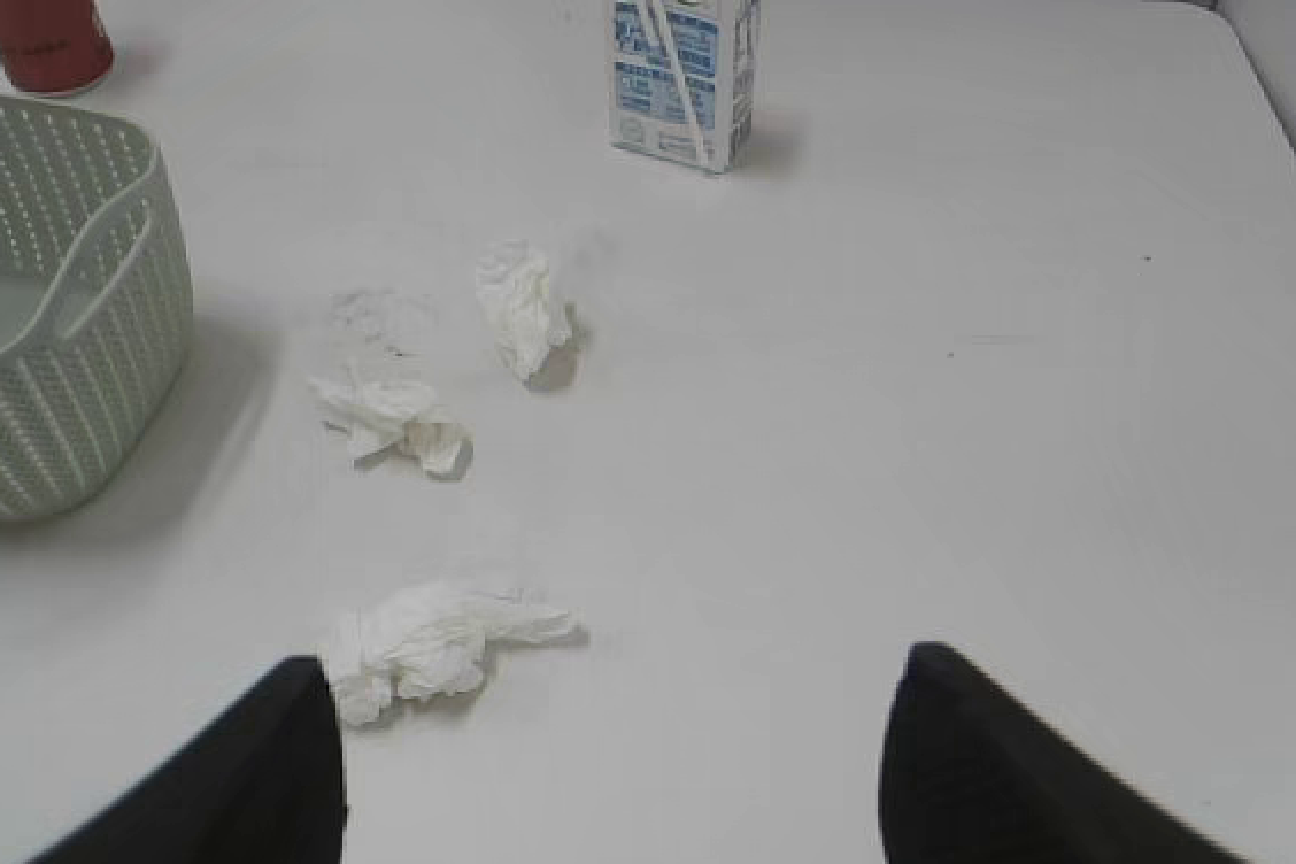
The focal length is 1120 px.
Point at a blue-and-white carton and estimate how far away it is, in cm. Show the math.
Location: (685, 81)
Edge pixels: (612, 87), (754, 87)
Size in pixels = 754 − 612 = 142 px
Actual size ≈ 6.6 cm
Distance = focal length × actual size / size in pixels = 1120 × 6.6 / 142 = 52.1 cm
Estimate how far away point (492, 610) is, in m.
0.367
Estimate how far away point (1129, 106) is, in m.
0.552
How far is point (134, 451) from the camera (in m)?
0.439
